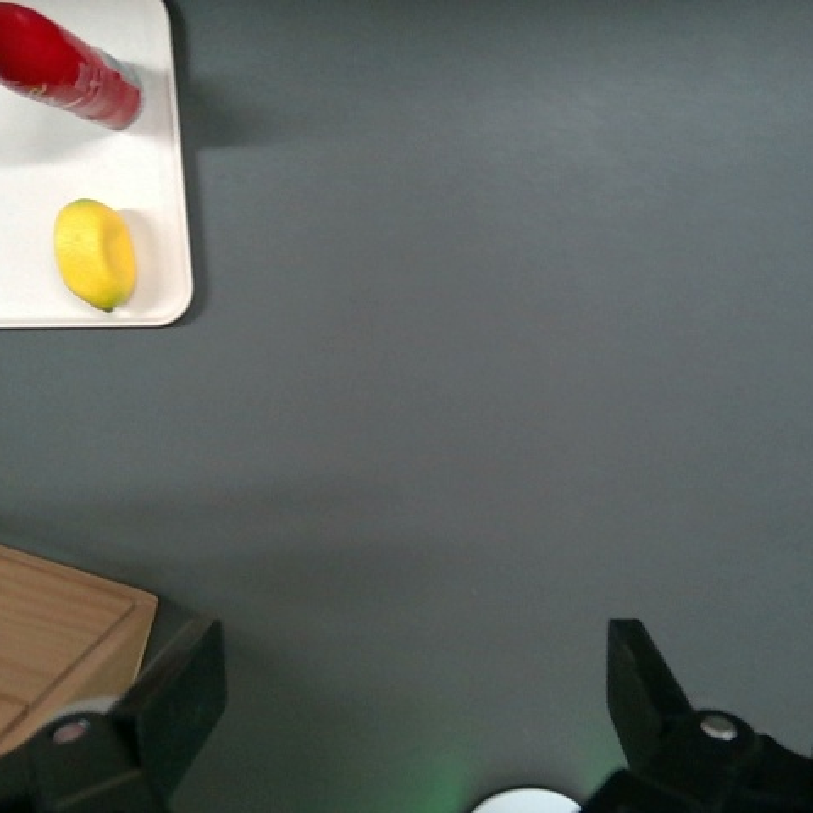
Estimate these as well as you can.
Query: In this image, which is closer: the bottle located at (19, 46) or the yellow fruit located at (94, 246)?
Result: bottle
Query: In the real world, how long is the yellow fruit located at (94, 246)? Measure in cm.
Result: 8.7
